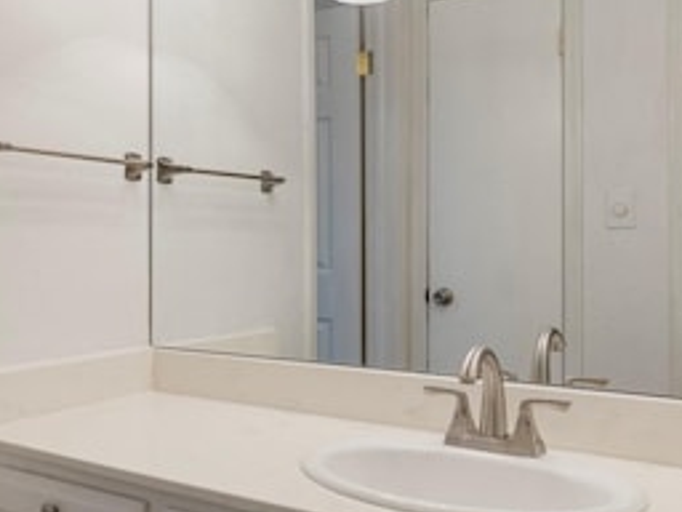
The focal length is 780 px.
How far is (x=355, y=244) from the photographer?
175 cm

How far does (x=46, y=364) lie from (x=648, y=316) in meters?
1.14

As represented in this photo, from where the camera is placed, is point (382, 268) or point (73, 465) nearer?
point (73, 465)

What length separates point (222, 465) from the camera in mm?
1232

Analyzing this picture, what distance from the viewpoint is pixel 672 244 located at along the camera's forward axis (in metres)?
1.46

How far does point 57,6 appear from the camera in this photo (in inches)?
62.1

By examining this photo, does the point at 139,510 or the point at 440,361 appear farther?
the point at 440,361

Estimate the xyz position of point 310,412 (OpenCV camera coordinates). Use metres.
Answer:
(-0.07, 0.33, 1.65)

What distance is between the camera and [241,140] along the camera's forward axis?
1.94 m

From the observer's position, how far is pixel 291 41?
6.00 ft

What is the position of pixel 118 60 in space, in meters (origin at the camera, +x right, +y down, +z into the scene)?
(-0.52, -0.46, 1.75)

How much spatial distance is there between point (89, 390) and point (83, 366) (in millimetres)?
56

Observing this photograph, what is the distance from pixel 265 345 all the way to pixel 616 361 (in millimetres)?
722

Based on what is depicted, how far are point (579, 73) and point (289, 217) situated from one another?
687 millimetres

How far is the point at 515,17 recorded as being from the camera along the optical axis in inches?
62.4

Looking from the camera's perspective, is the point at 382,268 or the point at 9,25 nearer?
the point at 9,25

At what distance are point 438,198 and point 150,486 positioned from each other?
84 cm

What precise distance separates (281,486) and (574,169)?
81cm

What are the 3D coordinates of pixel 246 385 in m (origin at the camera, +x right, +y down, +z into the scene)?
(-0.22, 0.29, 1.73)

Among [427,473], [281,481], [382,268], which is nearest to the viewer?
[281,481]

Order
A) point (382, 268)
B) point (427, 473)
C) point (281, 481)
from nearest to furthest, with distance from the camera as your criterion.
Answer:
point (281, 481)
point (427, 473)
point (382, 268)

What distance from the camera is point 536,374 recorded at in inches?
59.1

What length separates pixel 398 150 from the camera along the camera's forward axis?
1.72 m
